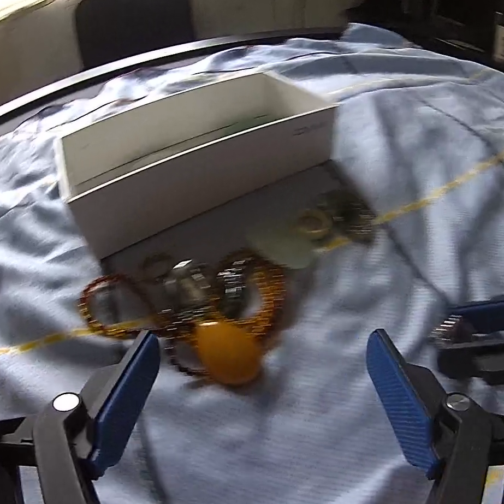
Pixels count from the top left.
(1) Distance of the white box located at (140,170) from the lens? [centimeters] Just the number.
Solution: 16.4
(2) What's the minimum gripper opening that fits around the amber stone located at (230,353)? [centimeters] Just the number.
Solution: 2.8
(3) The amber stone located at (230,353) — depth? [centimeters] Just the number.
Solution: 13.6
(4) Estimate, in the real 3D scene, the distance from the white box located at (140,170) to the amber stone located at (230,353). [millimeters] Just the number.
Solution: 103
